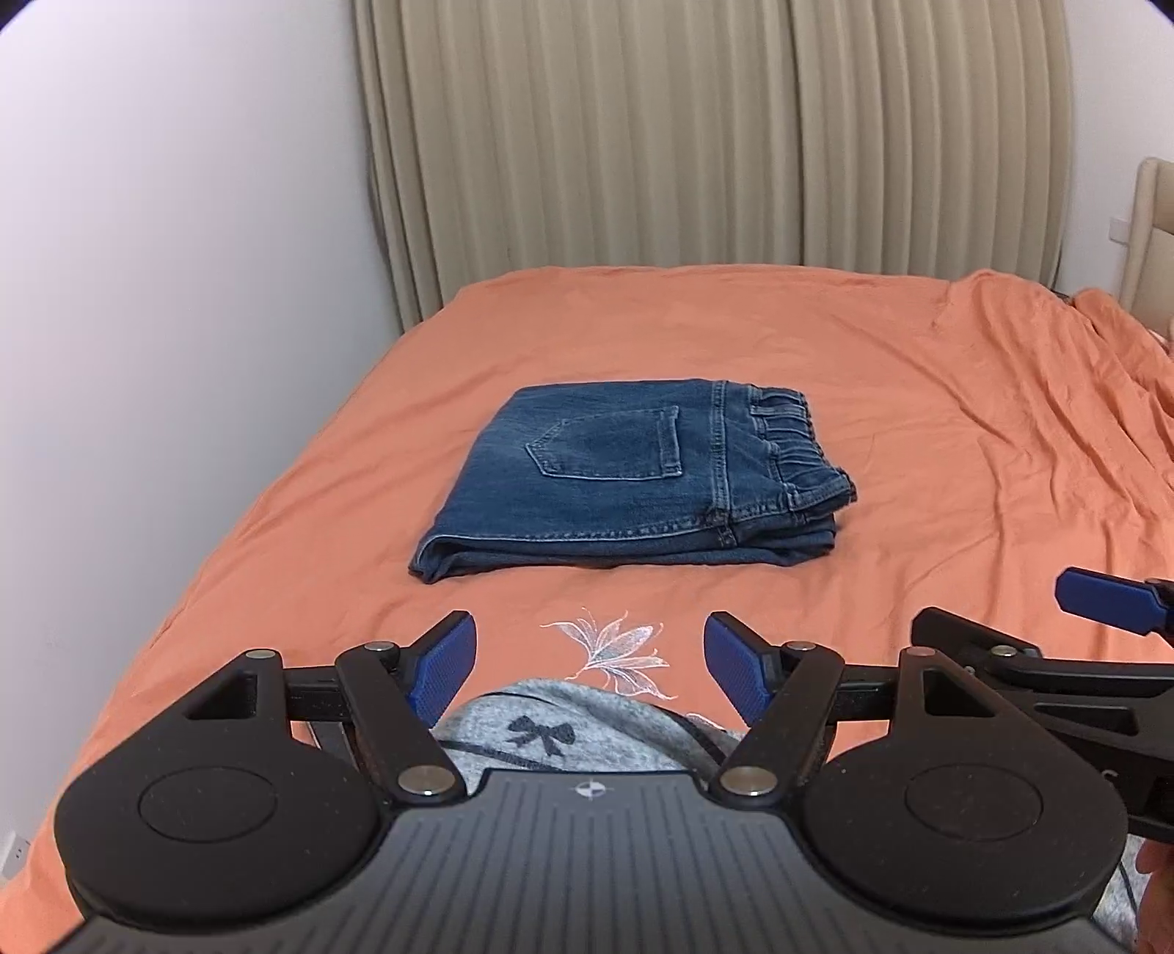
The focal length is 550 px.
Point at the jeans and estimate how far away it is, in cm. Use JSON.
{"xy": [609, 472], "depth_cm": 52.1}
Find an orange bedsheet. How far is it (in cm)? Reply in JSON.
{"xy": [1000, 425], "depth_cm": 59.8}
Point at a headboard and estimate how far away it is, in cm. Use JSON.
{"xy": [899, 137], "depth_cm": 122.4}
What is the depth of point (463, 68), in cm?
124.7
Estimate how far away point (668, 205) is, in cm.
150.2
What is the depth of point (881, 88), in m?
1.16
